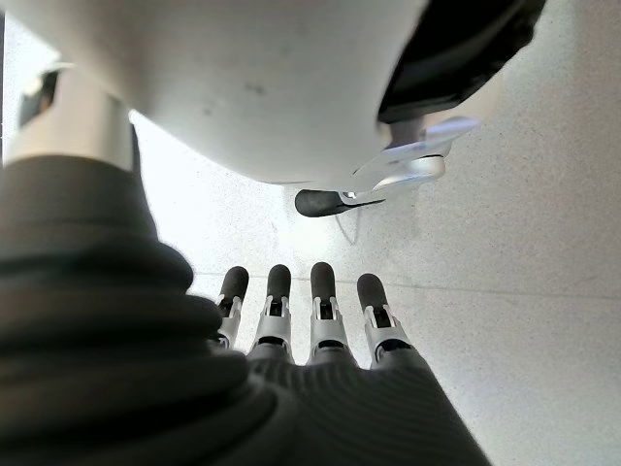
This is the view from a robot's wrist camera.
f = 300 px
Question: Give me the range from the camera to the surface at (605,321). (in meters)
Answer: 0.594 meters

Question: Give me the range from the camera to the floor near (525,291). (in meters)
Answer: 0.614 meters

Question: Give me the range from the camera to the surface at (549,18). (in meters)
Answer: 0.612 meters

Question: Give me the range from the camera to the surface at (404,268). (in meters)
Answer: 0.653 meters

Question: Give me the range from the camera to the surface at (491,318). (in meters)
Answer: 0.629 meters

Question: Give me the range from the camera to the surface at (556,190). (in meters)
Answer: 0.603 meters

